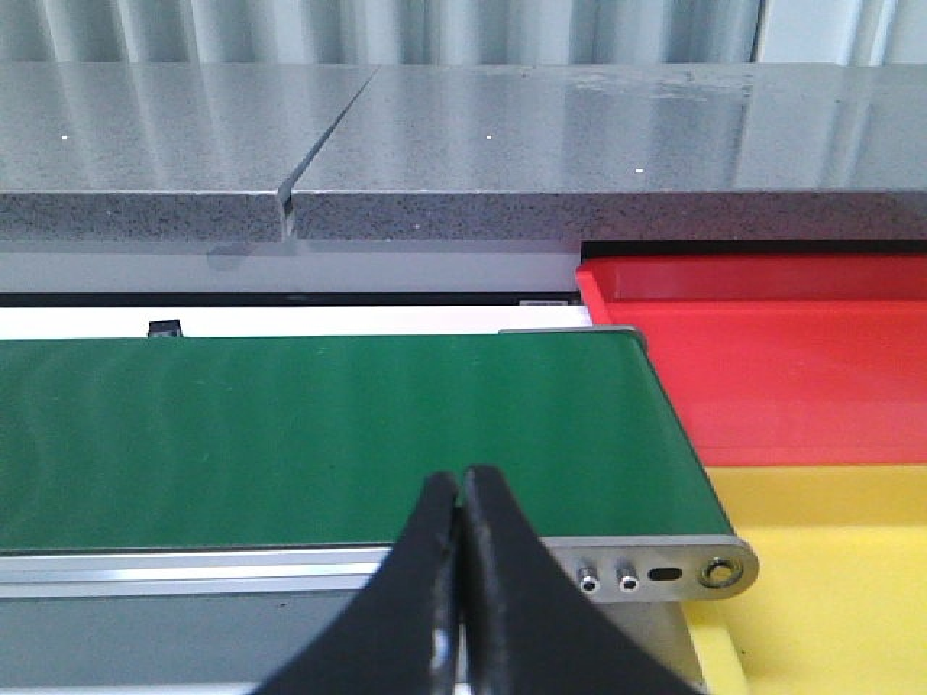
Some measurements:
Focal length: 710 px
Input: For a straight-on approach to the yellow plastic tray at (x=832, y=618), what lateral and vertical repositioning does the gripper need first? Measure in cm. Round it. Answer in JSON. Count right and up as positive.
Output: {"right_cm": 15, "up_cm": -15}
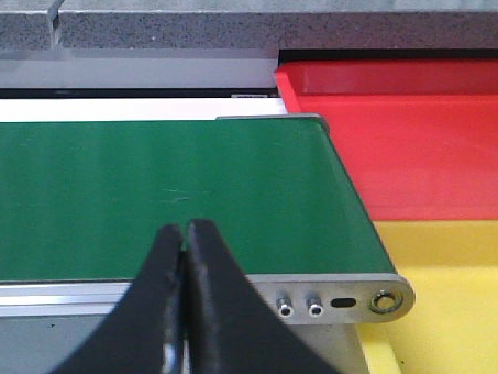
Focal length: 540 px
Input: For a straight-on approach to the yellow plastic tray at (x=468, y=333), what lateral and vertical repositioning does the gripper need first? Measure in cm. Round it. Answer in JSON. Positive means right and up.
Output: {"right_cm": 15, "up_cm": -15}
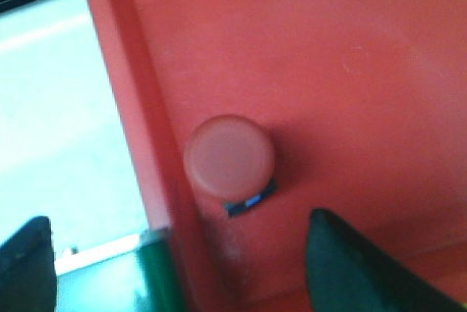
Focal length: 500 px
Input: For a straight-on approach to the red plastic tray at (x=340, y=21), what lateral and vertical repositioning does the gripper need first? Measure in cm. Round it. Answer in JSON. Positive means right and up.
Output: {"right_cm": 9, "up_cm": 2}
